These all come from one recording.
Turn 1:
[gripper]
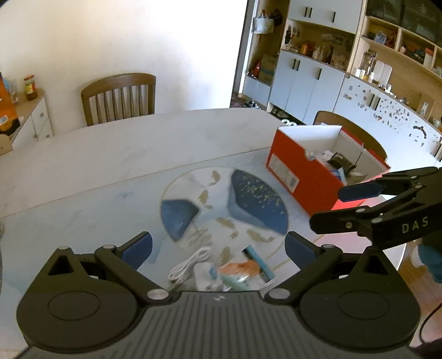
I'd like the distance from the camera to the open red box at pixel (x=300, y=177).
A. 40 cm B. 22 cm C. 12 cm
A.
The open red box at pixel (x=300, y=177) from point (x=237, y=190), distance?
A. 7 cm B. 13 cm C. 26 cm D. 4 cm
B.
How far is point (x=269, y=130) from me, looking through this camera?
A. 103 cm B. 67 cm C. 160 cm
B.
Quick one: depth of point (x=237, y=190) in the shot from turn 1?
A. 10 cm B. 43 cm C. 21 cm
B.
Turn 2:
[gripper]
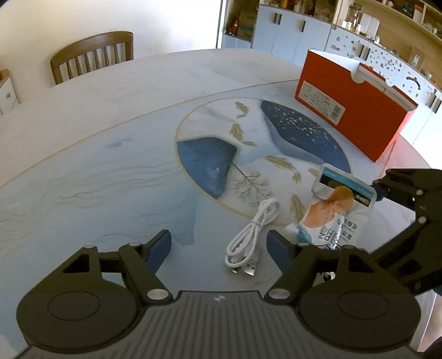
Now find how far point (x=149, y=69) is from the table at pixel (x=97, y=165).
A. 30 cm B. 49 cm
A.
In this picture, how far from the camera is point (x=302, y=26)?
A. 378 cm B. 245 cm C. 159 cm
C.
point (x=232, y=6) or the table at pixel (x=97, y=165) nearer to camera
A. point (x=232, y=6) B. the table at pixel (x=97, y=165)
B.
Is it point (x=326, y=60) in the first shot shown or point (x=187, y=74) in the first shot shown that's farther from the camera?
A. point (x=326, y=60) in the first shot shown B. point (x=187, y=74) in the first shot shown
A.
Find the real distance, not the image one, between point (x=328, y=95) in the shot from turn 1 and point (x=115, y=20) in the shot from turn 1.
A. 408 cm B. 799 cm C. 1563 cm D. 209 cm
D.
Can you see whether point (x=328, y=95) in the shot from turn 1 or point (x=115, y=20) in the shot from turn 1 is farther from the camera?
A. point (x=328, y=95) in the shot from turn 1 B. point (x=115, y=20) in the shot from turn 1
A.
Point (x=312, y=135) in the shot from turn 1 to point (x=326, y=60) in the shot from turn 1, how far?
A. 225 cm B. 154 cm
A.
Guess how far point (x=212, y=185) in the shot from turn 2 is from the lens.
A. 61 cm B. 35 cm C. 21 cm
C.
